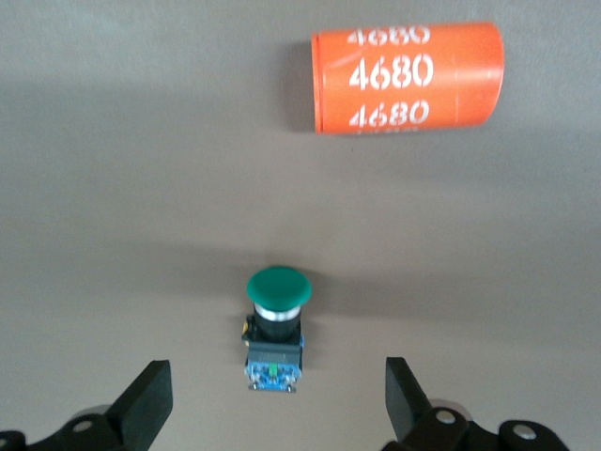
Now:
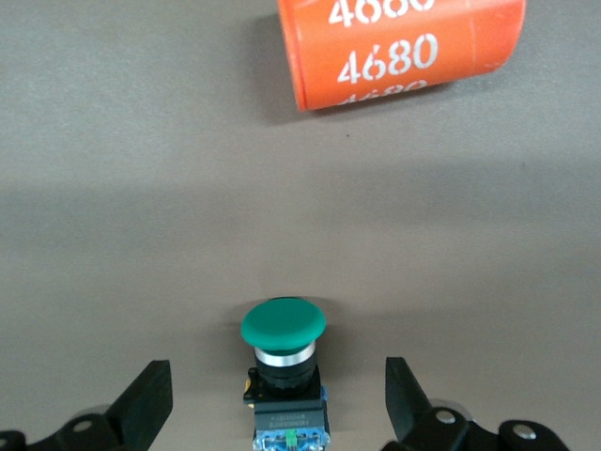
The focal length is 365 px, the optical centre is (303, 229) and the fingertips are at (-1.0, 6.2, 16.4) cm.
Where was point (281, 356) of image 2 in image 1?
[274, 312]
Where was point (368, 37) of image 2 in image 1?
[377, 97]
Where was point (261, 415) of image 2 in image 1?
[253, 351]
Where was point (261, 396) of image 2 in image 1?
[255, 338]
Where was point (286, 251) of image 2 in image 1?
[289, 232]
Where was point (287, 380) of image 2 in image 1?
[277, 329]
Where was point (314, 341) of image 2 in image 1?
[300, 305]
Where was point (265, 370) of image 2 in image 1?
[260, 320]
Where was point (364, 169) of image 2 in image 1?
[361, 178]
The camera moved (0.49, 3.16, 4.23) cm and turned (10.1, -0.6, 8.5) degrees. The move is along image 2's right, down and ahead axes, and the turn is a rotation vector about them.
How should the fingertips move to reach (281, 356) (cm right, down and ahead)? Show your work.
Same point in image 1: (274, 312)
Lens distortion: small
With the camera's turn undone = (274, 312) rotated by (-10.1, 0.6, -8.5) degrees = (295, 386)
Shift in y = 386 - 356 = 30 px
Pixels from centre = 386 - 229 = 157 px
Depth = (focal length * move down - pixels from centre * move ahead) / shift = (365 * 3.16 - 157 * 4.23) / 30 = (1153.4 - 664.11) / 30 = 489.29 / 30 = 16.3 cm
Right of the camera = (x - centre x) * depth / focal length = (281 - 303) * 16.3 / 365 = -1.0 cm
Down from the camera = (y - centre y) * depth / focal length = (356 - 229) * 16.3 / 365 = 5.7 cm
From the fingertips = (right, down, depth) - fingertips = (-1.0, 5.7, 16.3) - (-1.0, 6.2, 16.4) = (0.0, -0.5, -0.1) cm
Would closing now pinch that exact spot? yes
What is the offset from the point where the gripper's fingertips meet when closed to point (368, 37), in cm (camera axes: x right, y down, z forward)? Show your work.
Same point in image 1: (377, 97)
Lens distortion: small
With the camera's turn undone = (377, 97) rotated by (-10.1, 0.6, -8.5) degrees = (363, 157)
Shift in y = 157 - 37 = 120 px
Pixels from centre = 157 - 229 = -72 px
Depth = (focal length * move down - pixels from centre * move ahead) / shift = (365 * 3.16 - (-72) * 4.23) / 120 = (1153.4 - (-304.56)) / 120 = 1457.96 / 120 = 12.1 cm
Right of the camera = (x - centre x) * depth / focal length = (368 - 303) * 12.1 / 365 = 2.2 cm
Down from the camera = (y - centre y) * depth / focal length = (37 - 229) * 12.1 / 365 = -6.4 cm
From the fingertips = (right, down, depth) - fingertips = (2.2, -6.4, 12.1) - (-1.0, 6.2, 16.4) = (3.2, -12.6, -4.3) cm
Would closing now pinch that exact spot? no
